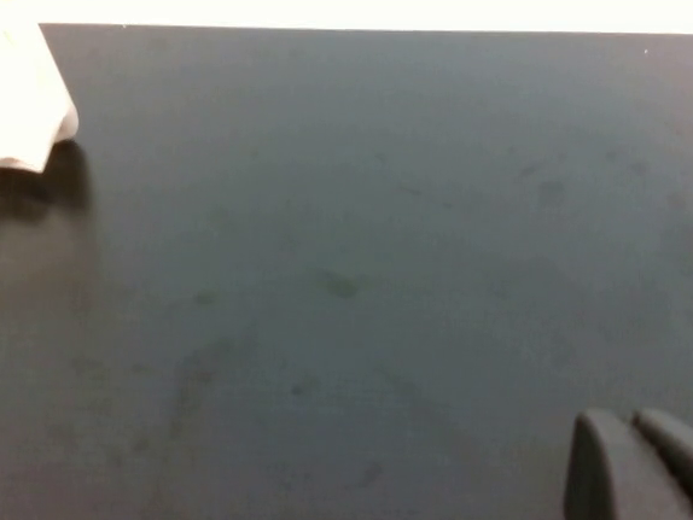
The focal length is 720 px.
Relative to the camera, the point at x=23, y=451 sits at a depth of 0.25 m.
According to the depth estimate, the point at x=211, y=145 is 0.40 m from the camera.
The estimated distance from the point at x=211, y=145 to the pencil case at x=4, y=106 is 0.11 m.
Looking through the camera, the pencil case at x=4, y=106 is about 0.37 m away.
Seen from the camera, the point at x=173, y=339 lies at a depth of 0.29 m.
